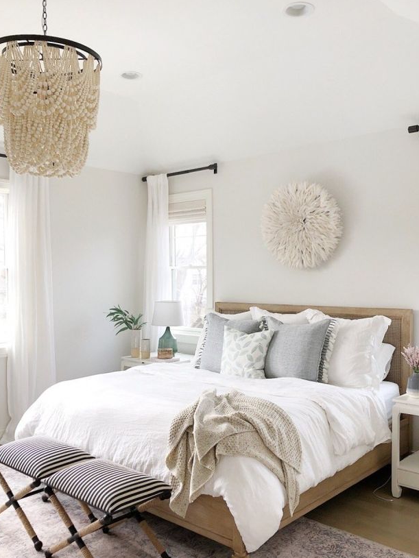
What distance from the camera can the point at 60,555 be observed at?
2777mm

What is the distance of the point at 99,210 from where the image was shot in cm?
547

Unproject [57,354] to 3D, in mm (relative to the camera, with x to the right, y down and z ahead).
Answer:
(-1399, 697, 5091)

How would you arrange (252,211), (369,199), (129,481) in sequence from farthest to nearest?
(252,211) > (369,199) > (129,481)

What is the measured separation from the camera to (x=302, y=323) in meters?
4.19

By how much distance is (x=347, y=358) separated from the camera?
3750mm

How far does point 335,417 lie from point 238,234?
232 cm

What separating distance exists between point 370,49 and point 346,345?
193 cm

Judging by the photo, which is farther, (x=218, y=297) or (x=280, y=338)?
(x=218, y=297)

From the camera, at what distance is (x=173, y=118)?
195 inches

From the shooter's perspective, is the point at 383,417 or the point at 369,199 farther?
the point at 369,199

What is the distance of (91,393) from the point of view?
3.48 m

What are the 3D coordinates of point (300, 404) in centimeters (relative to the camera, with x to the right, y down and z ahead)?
(51, 71, 311)

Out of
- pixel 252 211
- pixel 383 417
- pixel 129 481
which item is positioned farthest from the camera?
pixel 252 211

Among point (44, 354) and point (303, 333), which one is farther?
point (44, 354)

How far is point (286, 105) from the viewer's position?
428 cm

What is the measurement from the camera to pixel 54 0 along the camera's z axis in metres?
3.07

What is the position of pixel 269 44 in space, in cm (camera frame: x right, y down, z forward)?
(39, -152, 367)

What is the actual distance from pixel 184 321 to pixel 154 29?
2.92 meters

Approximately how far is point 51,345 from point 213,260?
65.8 inches

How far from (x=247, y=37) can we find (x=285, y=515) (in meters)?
2.85

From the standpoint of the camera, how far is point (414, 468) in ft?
11.2

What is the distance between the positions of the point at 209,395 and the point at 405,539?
1.29 meters
